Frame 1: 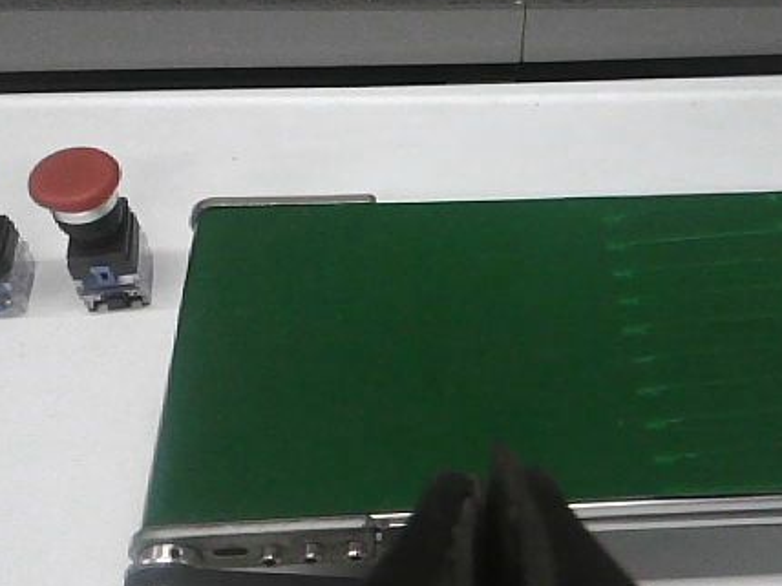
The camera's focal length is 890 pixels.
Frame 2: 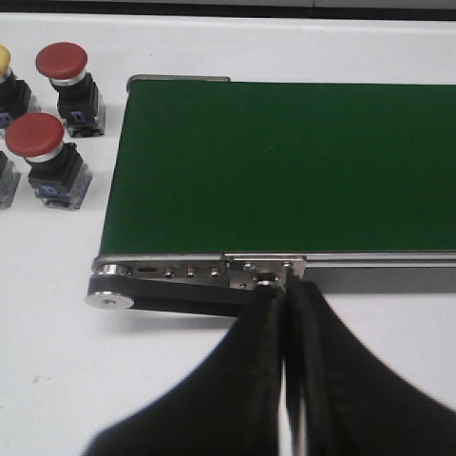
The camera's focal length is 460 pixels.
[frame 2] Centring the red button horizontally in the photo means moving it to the right.
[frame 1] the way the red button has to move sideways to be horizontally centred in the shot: right.
